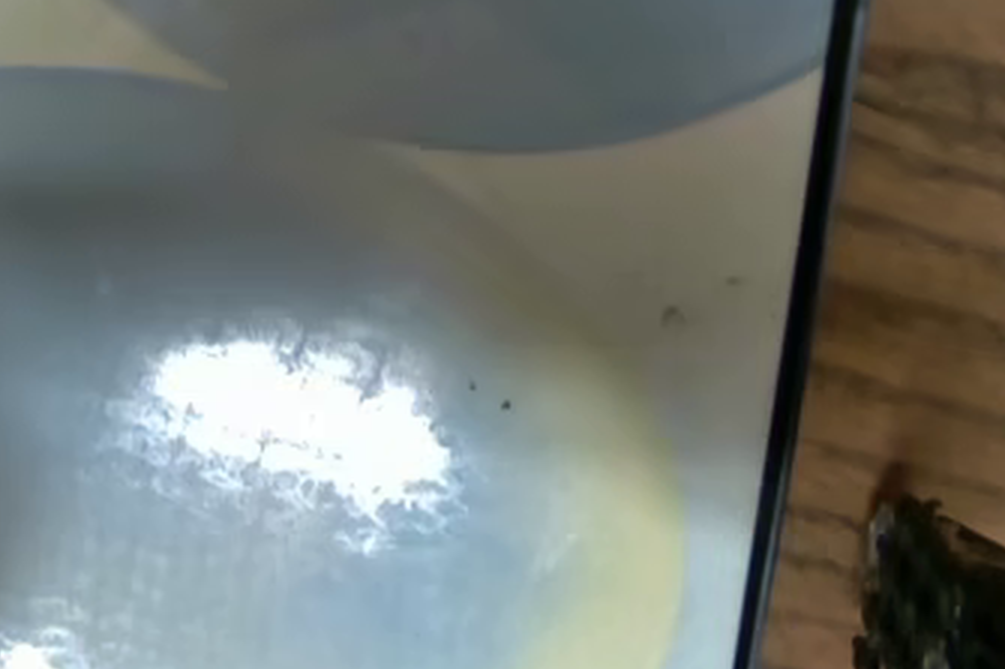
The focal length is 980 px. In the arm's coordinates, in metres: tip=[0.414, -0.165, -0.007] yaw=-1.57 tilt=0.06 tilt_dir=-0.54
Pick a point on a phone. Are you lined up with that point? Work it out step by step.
Phone: pixel (322, 115)
Where the gripper would land: (412, 556)
Gap right in the picture ≈ -0.007 m
Gap up in the picture ≈ 0.046 m
Picture right, in the arm's axes = (cos(yaw), sin(yaw)) = (cos(-1.57), sin(-1.57)) = (0.001, -1.000)
Picture up, in the arm's axes = (-sin(yaw), cos(yaw)) = (1.000, 0.001)
Move = gap right × picture right + gap up × picture up = -0.007 × (0.001, -1.000) + 0.046 × (1.000, 0.001) = (0.046, 0.007) m
Target = tip + move = (0.414, -0.165) + (0.046, 0.007) = (0.460, -0.158) m
Length of the move = √(0.046² + 0.007²) = 0.047 m
Lined up (within 0.02 m)? 0.047 ≥ 0.02, so no
